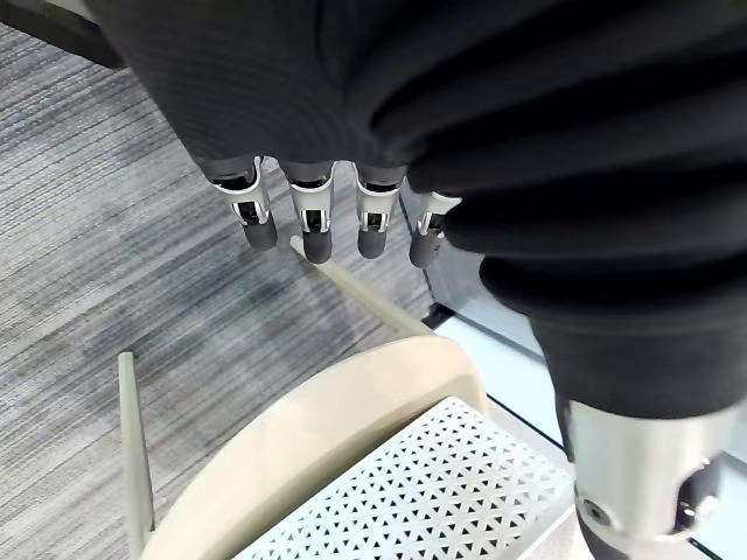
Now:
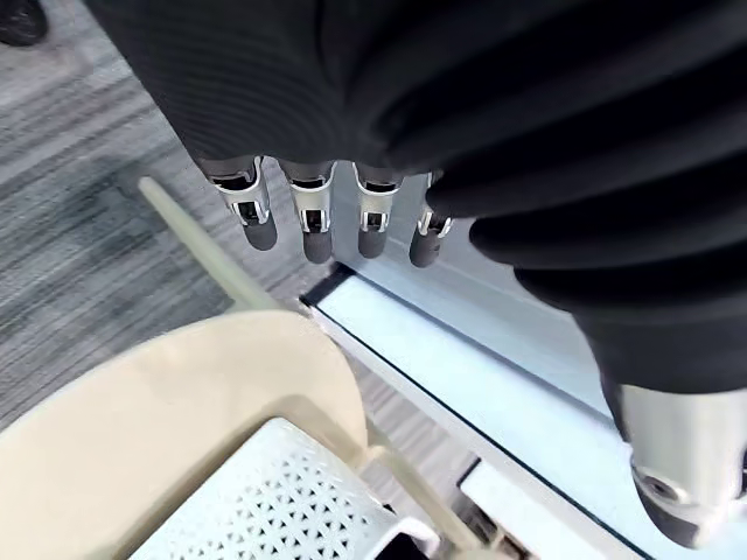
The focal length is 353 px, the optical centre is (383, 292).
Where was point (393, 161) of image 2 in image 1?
on the gripper
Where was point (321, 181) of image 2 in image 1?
on the gripper
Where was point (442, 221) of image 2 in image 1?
on the gripper
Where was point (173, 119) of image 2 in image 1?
on the gripper
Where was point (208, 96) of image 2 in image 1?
on the gripper
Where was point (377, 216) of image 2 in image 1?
on the gripper
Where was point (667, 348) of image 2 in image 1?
on the gripper
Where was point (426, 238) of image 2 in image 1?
on the gripper
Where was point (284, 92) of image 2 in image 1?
on the gripper
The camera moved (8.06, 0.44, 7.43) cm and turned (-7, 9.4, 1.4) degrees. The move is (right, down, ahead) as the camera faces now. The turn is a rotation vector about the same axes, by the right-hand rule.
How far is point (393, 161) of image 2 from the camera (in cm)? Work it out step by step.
Match in image 1: it moves with the camera, so can't triangulate
Depth by eye ≈ 7.2 cm
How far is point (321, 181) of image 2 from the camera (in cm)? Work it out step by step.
Match in image 1: it moves with the camera, so can't triangulate
Depth by eye ≈ 12.8 cm
